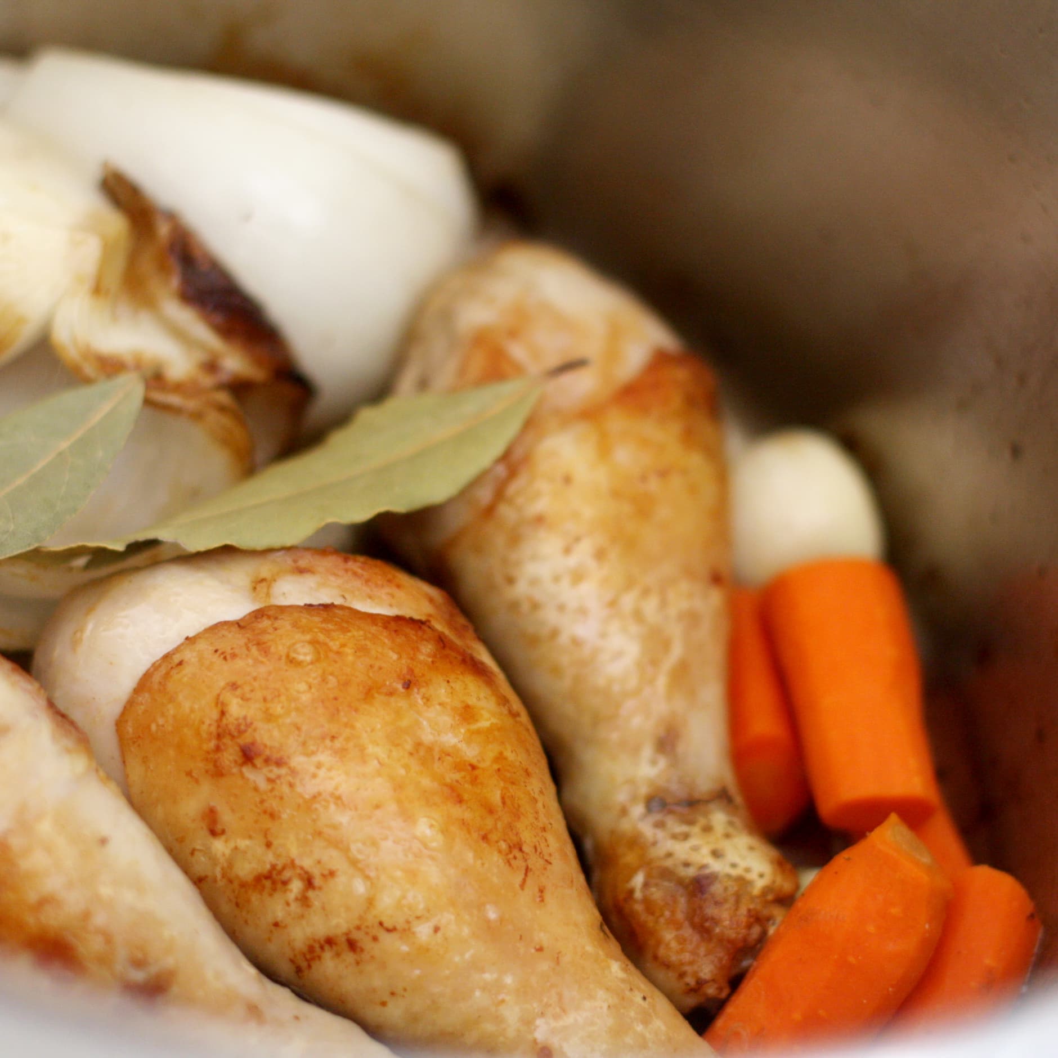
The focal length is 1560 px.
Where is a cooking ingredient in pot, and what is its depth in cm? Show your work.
Pixel: (608, 597)
Edges: (518, 247), (713, 999)
Size in pixels = sqrt((713 - 518)^2 + (999 - 247)^2) = 777 px
Real size ≈ 11.3 cm
Distance = focal length * real size / size in pixels = 1560 * 11.3 / 777 = 22.7 cm
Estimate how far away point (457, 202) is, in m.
0.272
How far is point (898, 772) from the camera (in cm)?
22.7
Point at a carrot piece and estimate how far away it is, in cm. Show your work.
Pixel: (853, 690)
Edges: (823, 561), (884, 817)
Size in pixels = sqrt((884 - 823)^2 + (817 - 561)^2) = 263 px
Real size ≈ 4.0 cm
Distance = focal length * real size / size in pixels = 1560 * 4.0 / 263 = 23.7 cm
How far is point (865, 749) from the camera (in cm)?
23.0
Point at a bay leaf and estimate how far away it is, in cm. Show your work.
Pixel: (357, 471)
Edges: (56, 551), (538, 395)
Size in pixels = sqrt((538 - 56)^2 + (551 - 395)^2) = 507 px
Real size ≈ 7.2 cm
Distance = focal length * real size / size in pixels = 1560 * 7.2 / 507 = 22.2 cm
